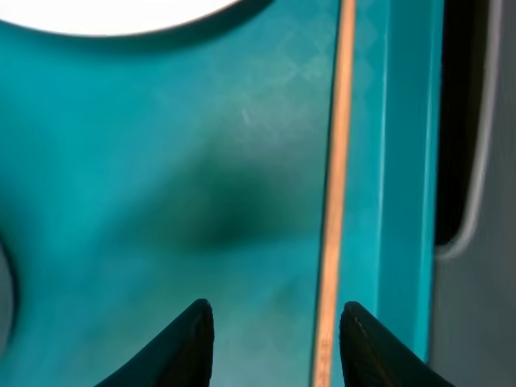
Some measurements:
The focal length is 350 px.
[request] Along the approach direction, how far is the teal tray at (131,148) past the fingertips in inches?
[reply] 2.4 inches
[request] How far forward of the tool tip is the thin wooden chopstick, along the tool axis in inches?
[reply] 2.6 inches
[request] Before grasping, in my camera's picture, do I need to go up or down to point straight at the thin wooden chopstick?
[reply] up
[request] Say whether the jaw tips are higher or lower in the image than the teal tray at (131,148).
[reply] lower
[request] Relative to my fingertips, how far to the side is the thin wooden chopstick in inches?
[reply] right by 1.0 inches
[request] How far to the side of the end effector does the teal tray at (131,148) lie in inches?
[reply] left by 2.3 inches
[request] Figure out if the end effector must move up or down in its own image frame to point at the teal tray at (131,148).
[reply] up
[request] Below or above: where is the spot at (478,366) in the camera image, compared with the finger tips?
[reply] below
